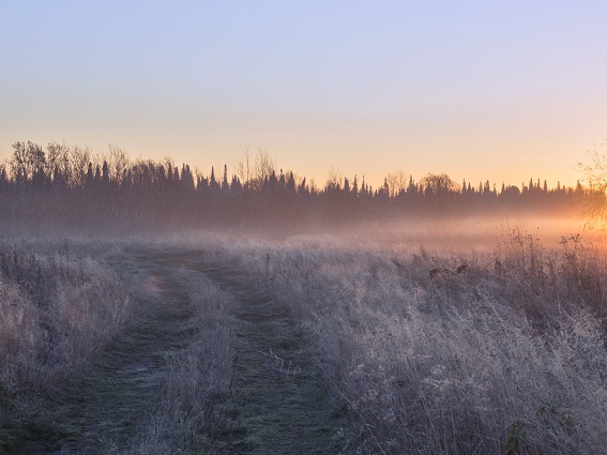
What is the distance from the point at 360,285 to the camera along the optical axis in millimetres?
14082

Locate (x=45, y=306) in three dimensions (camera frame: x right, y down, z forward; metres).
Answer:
(-4.14, 1.32, 12.56)

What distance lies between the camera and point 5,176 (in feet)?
208

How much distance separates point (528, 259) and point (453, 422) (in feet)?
39.6

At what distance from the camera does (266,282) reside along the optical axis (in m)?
19.6

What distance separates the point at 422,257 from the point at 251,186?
57.2m

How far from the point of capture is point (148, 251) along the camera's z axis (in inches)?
1383

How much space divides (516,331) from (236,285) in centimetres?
1449

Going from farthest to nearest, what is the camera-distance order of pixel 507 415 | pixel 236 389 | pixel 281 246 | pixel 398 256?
pixel 281 246 > pixel 398 256 > pixel 236 389 > pixel 507 415

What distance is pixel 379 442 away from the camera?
5357 millimetres

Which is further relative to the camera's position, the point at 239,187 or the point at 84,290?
the point at 239,187

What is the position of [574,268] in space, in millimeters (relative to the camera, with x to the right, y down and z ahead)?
(5484, 824, 14215)

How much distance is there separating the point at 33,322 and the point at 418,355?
20.5 ft

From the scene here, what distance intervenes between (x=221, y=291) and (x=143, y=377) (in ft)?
27.1

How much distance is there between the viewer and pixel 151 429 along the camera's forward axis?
6.72 m

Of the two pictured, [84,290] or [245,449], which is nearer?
[245,449]

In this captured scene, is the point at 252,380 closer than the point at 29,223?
Yes

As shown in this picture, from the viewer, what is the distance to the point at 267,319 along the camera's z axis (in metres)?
14.5

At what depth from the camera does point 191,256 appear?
105 ft

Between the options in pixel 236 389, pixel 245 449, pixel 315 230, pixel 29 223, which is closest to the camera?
pixel 245 449

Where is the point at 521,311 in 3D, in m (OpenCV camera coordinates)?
(3.65, 1.40, 11.80)

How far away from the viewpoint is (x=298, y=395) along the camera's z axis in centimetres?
854

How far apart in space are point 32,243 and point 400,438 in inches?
1049
